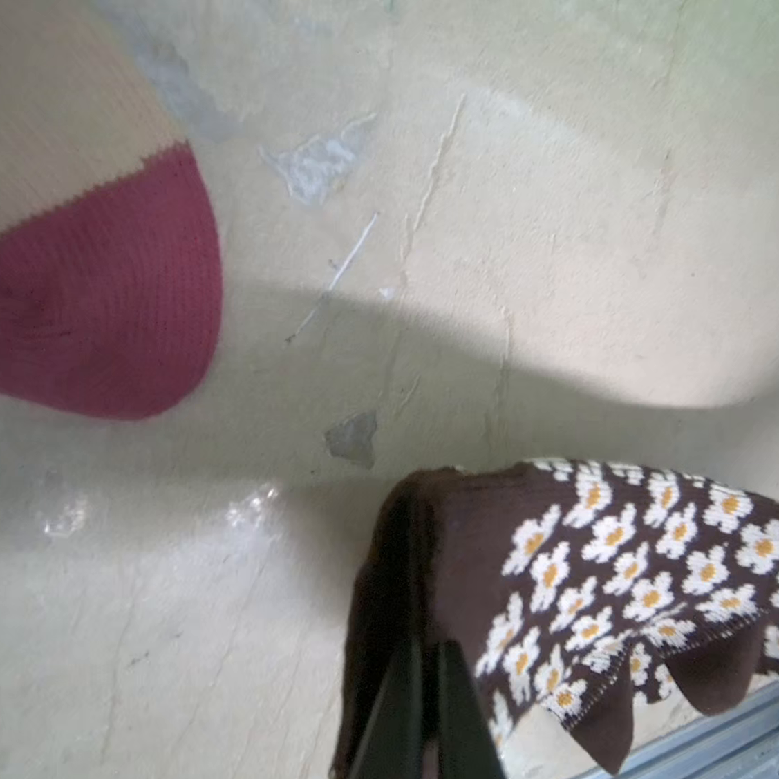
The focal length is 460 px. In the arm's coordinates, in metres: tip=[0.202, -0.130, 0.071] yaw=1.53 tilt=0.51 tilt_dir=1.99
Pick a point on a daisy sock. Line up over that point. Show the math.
Daisy sock: at (611, 583)
Where the gripper would land: (365, 536)
Gap right in the image ~ 0.073 m
Gap up in the image ~ -0.019 m
Image right, in the arm's axes = (cos(yaw), sin(yaw)) = (cos(1.53), sin(1.53)) = (0.041, 0.999)
Image up, in the arm's axes = (-sin(yaw), cos(yaw)) = (-0.999, 0.041)
Move = gap right * image right + gap up * image up = 0.073 * (0.041, 0.999) + (-0.019) * (-0.999, 0.041) = (0.022, 0.072) m
Goal = tip + move = (0.202, -0.130) + (0.022, 0.072) = (0.224, -0.058) m
Length of the move = sqrt(0.022**2 + 0.072**2) = 0.075 m
Already lined up (within 0.02 m)? 0.075 >= 0.02, so no
